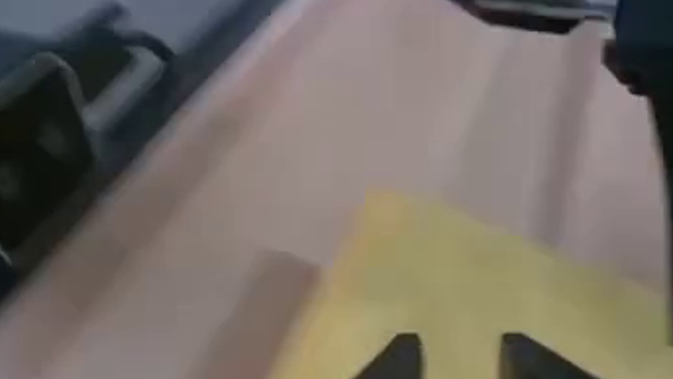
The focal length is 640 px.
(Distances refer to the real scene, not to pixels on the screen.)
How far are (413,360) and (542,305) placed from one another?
0.357 ft

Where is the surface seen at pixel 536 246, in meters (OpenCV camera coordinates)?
(0.066, 0.019, 0.205)

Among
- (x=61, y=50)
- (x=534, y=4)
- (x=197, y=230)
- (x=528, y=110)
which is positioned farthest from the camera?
(x=528, y=110)

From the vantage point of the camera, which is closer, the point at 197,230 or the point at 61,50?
the point at 61,50

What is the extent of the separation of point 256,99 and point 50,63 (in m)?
0.089

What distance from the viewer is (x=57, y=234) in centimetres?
19.1

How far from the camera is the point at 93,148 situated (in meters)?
0.193

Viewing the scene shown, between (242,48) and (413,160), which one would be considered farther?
(242,48)

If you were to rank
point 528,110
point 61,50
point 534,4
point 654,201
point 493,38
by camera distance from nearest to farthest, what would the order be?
point 534,4 → point 61,50 → point 654,201 → point 528,110 → point 493,38

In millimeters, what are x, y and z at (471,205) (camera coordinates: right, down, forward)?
(47, 6, 217)

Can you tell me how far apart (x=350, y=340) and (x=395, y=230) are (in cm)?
4.4

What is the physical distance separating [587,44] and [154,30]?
0.192m

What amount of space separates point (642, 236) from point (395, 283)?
0.091m

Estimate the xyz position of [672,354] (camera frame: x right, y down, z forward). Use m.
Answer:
(0.100, 0.049, 0.178)

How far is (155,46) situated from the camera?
250 millimetres

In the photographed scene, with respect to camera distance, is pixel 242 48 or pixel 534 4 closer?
pixel 534 4

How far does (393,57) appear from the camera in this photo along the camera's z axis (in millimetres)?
274

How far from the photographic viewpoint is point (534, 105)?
26.0cm

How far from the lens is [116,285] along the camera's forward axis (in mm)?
185

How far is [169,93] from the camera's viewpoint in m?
0.247

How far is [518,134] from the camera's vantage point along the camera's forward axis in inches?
9.67

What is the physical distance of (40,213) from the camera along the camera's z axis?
0.583 feet

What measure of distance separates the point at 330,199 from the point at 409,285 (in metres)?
0.042
